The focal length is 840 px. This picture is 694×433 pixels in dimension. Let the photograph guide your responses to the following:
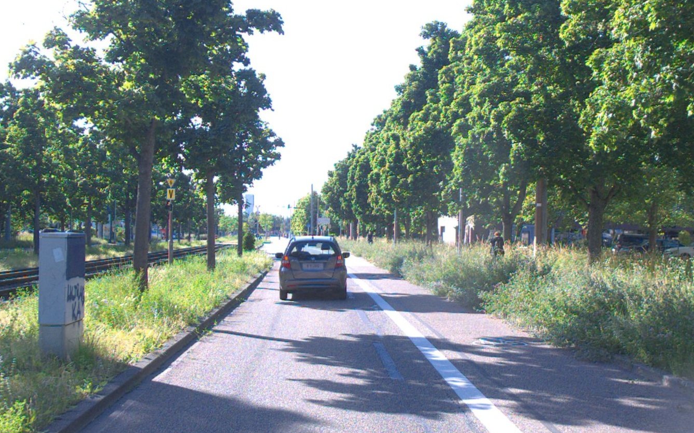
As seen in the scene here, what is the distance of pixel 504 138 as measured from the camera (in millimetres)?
27695

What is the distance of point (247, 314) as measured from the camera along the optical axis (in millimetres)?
16627

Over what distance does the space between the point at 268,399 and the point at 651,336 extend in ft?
14.1

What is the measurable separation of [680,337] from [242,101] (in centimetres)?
1764

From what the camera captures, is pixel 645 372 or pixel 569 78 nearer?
pixel 645 372

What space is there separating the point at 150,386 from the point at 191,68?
337 inches

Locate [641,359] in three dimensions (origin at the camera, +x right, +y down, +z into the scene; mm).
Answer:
(3421, 1587, 9685)

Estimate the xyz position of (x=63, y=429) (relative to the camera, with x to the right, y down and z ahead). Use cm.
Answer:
(-214, 153, 628)

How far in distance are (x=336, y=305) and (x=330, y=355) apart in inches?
317

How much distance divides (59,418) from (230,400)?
1.78 metres

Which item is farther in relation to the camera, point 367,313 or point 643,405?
point 367,313

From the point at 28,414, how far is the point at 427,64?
46787mm

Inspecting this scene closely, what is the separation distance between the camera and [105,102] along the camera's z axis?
13.9 m

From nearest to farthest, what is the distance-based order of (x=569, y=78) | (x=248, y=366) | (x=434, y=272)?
(x=248, y=366) < (x=434, y=272) < (x=569, y=78)

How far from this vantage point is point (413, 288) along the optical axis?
81.3 feet

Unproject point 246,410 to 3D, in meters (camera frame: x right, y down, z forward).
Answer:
(-0.91, 1.67, 7.50)

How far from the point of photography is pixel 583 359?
1058 centimetres

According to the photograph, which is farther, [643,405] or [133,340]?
[133,340]

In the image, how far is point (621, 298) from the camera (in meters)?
11.3

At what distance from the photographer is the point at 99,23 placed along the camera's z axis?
13.6 m

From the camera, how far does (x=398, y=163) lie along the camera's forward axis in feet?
167

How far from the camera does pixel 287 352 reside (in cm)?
1115

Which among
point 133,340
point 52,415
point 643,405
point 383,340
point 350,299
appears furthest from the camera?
point 350,299
